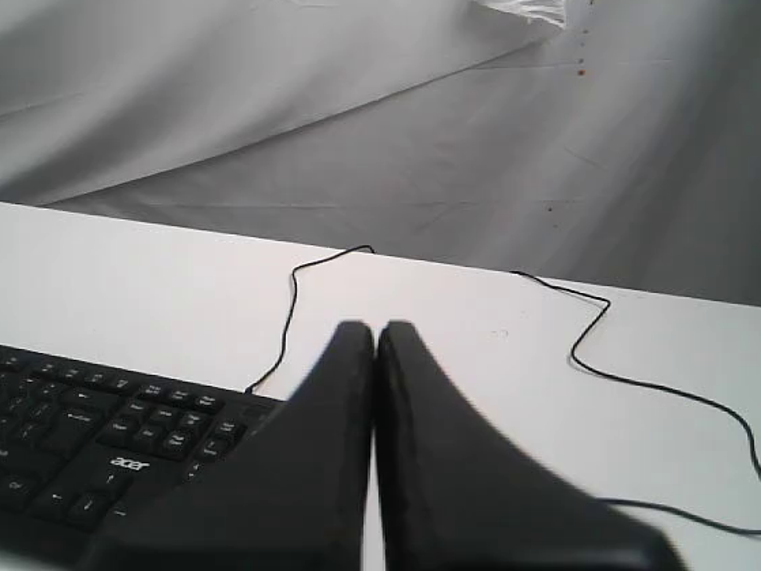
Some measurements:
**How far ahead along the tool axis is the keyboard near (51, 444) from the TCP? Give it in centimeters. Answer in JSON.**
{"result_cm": 22.4}

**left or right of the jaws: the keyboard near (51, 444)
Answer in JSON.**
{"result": "left"}

